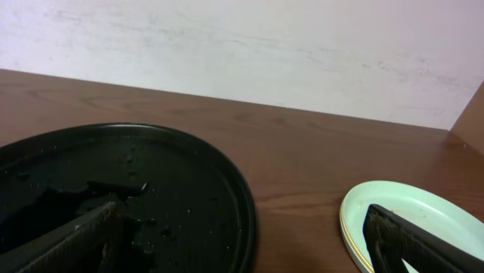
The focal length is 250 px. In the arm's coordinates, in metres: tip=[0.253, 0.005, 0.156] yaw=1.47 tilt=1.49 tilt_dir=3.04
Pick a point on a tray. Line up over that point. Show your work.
Tray: at (150, 189)
Where the gripper would land: below the picture
Offset right in the picture ~ -0.104 m
Offset up in the picture ~ 0.176 m
Picture right, in the arm's axes = (cos(yaw), sin(yaw)) = (cos(1.47), sin(1.47)) = (0.101, 0.995)
Picture up, in the arm's axes = (-sin(yaw), cos(yaw)) = (-0.995, 0.101)
Move = offset right * picture right + offset up * picture up = -0.104 * (0.101, 0.995) + 0.176 * (-0.995, 0.101) = (-0.186, -0.086) m
Target = tip + move = (0.253, 0.005) + (-0.186, -0.086) = (0.067, -0.081) m
Distance to move = sqrt((-0.186)**2 + (-0.086)**2) = 0.205 m
Lined up already (within 0.02 m)? 0.205 >= 0.02, so no
